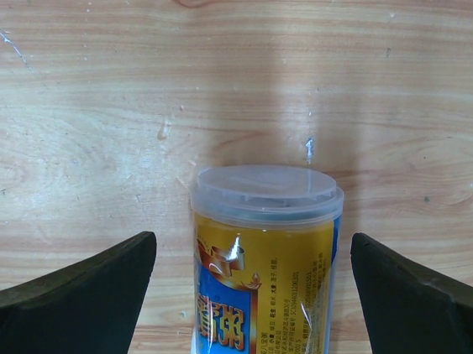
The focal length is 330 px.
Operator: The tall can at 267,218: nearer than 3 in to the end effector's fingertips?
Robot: Yes
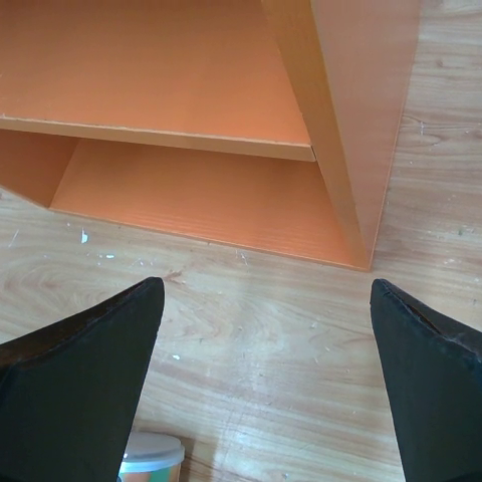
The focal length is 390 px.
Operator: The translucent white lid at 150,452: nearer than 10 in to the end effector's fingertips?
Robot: Yes
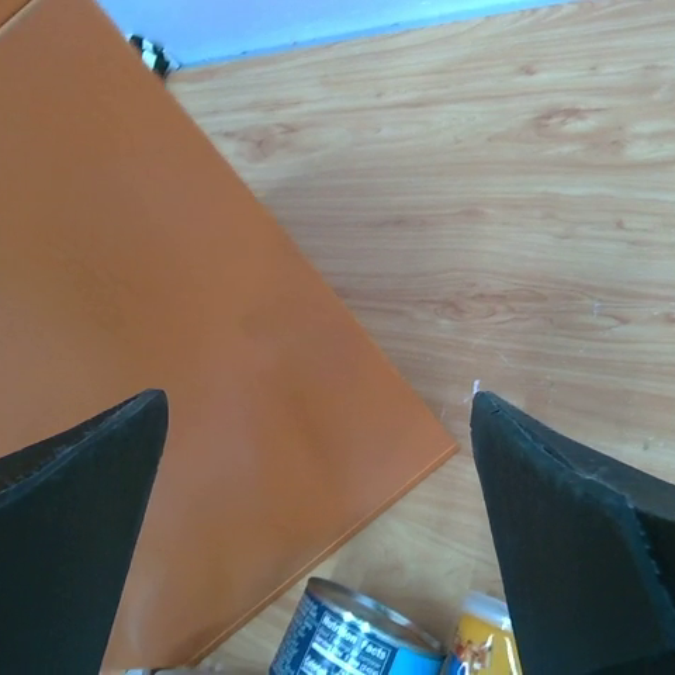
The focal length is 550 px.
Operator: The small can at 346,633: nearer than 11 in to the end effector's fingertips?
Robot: Yes
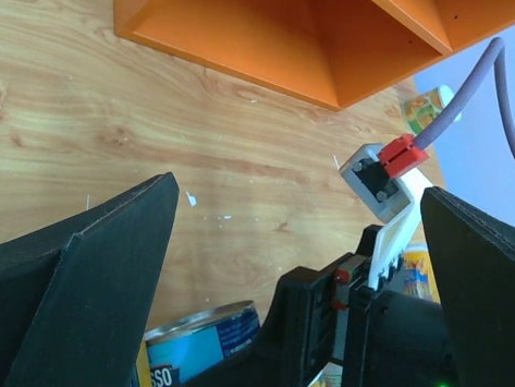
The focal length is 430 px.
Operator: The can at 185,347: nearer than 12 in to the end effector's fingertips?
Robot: Yes
